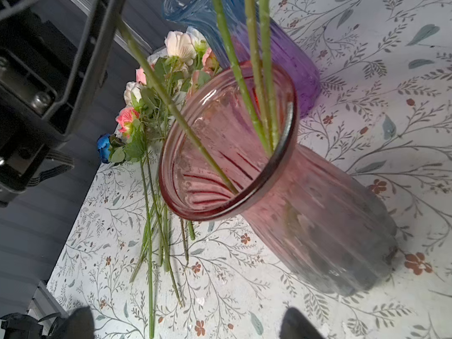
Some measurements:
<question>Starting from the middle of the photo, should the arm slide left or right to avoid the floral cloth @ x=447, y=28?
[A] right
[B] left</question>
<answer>[B] left</answer>
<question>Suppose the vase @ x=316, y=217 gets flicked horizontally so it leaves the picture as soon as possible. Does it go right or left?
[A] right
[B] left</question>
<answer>[A] right</answer>
